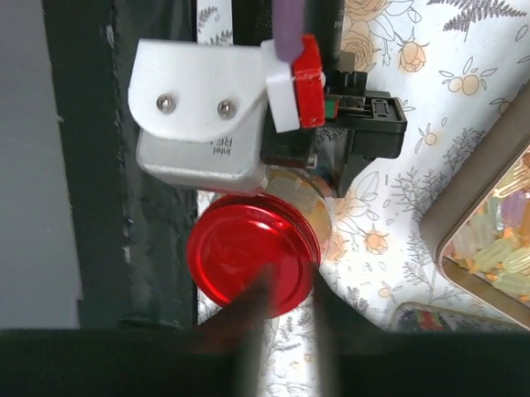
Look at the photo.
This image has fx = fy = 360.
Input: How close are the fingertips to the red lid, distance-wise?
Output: 2.9 cm.
